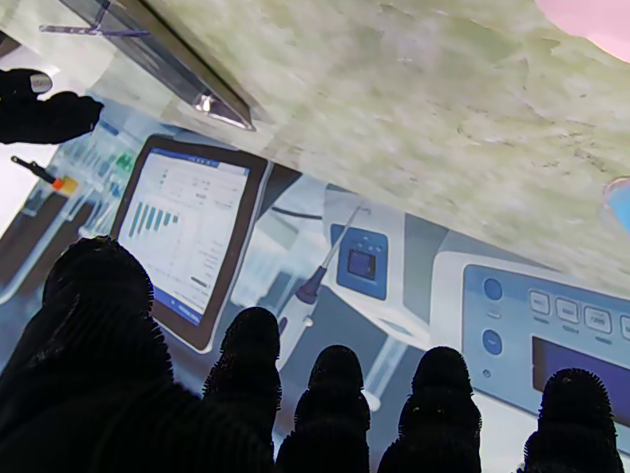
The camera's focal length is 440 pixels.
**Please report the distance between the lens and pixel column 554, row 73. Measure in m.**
0.201 m.

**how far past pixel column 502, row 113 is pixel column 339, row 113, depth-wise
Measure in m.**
0.104 m.

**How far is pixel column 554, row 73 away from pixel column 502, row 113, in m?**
0.046 m.

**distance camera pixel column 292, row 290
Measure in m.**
0.706 m.

